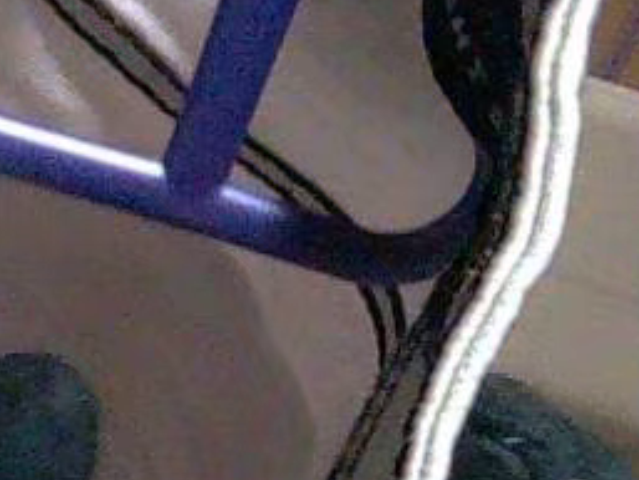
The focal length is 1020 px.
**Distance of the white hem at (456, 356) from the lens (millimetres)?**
72 millimetres.

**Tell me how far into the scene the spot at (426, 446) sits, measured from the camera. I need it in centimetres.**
7.1 centimetres.

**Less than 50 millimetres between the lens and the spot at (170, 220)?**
No.

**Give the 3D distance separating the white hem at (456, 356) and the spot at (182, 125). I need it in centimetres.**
5.5 centimetres.

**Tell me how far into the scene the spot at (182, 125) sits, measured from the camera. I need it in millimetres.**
116 millimetres.

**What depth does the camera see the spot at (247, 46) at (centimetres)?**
10.9 centimetres.

